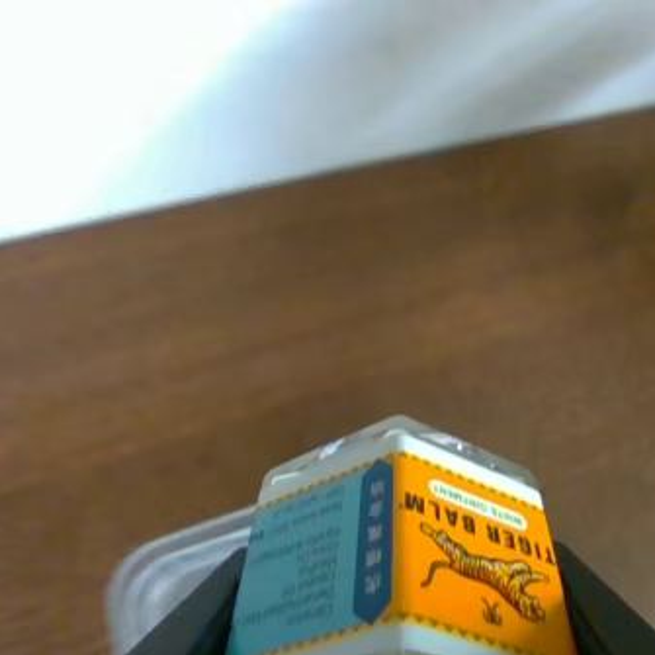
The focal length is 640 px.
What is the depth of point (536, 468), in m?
0.363
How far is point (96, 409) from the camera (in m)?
0.342
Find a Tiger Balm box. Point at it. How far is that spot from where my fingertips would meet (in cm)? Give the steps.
Where the fingertips would meet: at (400, 578), depth ≈ 9.5 cm
Tiger Balm box: at (401, 597), depth ≈ 6.4 cm
Ahead = object depth - fingertip depth = 6.4 - 9.5 = -3.1 cm
Right of the fingertips ≈ 0.0 cm
Down from the fingertips ≈ -0.9 cm
Total distance = √(ahead² + right² + down²) = √((-3.1)² + 0.0² + (-0.9)²) = 3.2 cm
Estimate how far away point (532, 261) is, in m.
0.421
